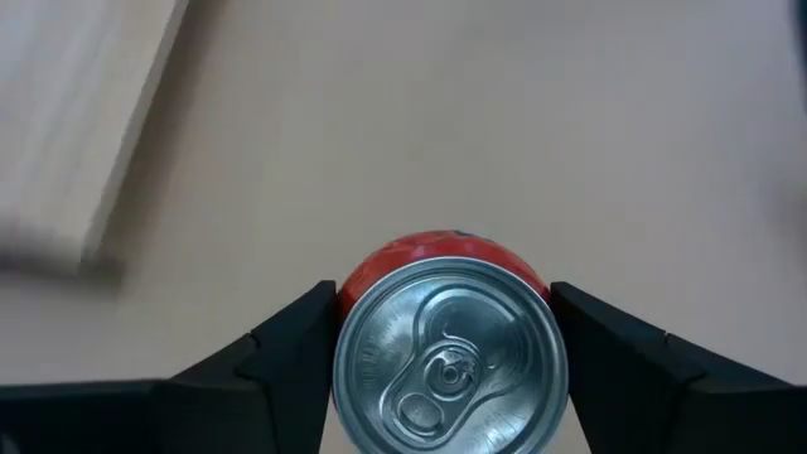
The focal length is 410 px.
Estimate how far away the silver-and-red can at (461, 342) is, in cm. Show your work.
Physical size ~ 5.0 cm
Edge pixels: (338, 342), (561, 342)
Size in the image = 561 - 338 = 223 px
Depth = focal length * physical size / size in the image = 410 * 5.0 / 223 = 9.2 cm
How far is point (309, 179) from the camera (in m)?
0.317
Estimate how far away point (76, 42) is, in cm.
32.8
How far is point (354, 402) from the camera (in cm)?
9.5
